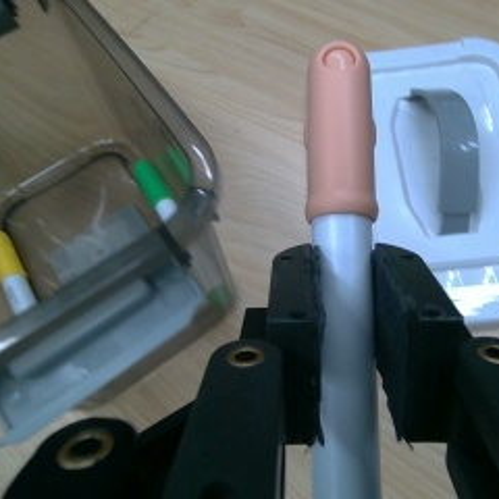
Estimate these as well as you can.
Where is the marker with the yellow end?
It is inside the clear bin on the left.
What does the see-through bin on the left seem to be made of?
It seems to be made of transparent, smoky-tinted plastic.
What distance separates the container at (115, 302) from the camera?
17 cm
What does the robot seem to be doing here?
It seems to be holding a marker-like object with a peach-colored end, perhaps to put it in the bin with the other markers.
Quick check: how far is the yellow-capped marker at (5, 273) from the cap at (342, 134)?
28 cm
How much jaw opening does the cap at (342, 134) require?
2 cm
